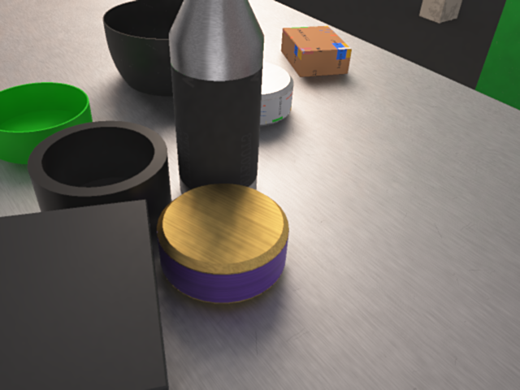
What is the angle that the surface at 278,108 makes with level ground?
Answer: 90 deg
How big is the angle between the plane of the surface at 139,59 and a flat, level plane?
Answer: 85 deg
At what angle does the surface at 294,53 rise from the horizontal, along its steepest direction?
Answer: 90 deg
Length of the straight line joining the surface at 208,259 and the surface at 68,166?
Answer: 16 centimetres
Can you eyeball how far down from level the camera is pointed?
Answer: 38 deg
